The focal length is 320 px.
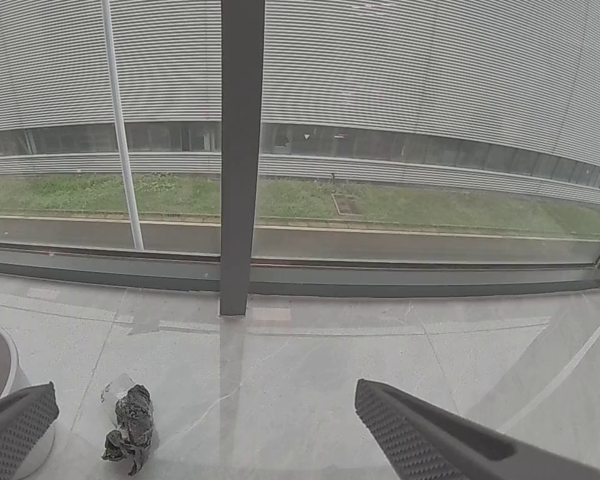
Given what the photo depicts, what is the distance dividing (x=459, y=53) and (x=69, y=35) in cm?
83.0

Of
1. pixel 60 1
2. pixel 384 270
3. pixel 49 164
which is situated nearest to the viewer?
pixel 60 1

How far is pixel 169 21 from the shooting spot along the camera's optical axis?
1.675 ft

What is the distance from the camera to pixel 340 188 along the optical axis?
0.783m

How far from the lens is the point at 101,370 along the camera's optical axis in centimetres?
57.2

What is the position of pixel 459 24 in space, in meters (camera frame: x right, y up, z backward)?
(0.363, 0.431, -0.592)

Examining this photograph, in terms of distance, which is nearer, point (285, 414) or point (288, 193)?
point (285, 414)

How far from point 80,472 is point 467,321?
3.192 ft

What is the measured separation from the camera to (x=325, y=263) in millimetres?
908

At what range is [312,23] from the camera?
55.5 centimetres

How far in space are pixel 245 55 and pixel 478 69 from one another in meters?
0.542

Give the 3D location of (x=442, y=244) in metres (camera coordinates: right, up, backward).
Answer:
(0.411, -0.013, -0.932)

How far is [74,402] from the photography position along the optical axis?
19.58 inches

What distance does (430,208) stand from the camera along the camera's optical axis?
0.855m

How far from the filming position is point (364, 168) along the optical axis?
0.761 m

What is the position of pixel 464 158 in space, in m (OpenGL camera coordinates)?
(0.415, 0.191, -0.781)

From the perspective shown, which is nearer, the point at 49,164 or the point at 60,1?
the point at 60,1

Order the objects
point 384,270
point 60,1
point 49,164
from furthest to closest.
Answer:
point 384,270, point 49,164, point 60,1

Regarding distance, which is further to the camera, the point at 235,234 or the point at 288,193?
the point at 288,193

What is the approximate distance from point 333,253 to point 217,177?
1.242 ft

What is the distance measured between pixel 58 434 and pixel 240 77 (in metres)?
0.724

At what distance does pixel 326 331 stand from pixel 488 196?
56.1 centimetres

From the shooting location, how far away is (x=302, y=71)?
0.607 metres
